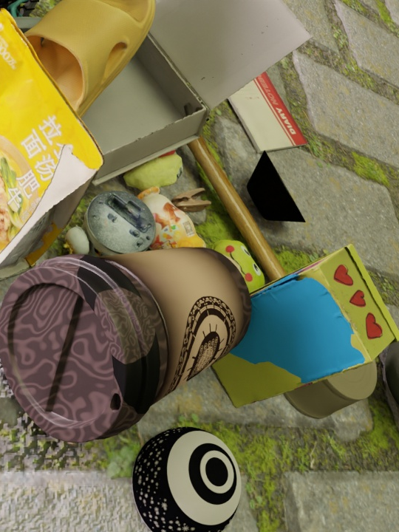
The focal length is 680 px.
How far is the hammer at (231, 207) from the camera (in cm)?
96.7
